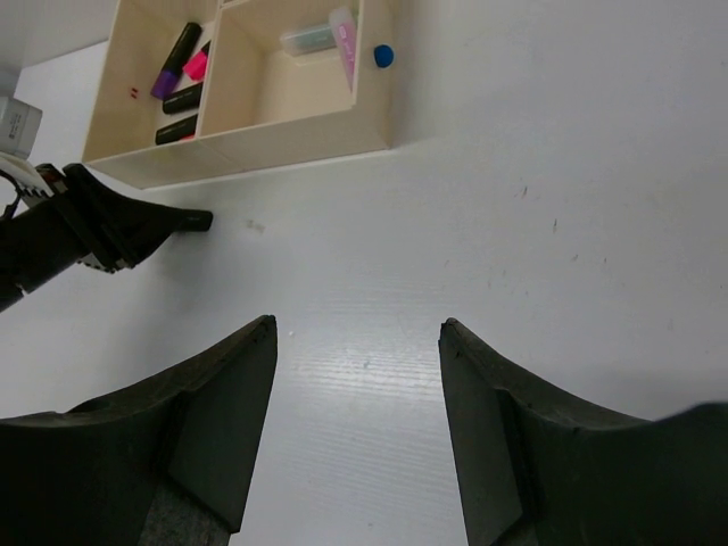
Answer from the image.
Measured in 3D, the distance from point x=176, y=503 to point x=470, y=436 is 6.1 cm.
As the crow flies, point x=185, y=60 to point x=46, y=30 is 27.2 cm.
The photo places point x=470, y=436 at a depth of 10.1 cm.
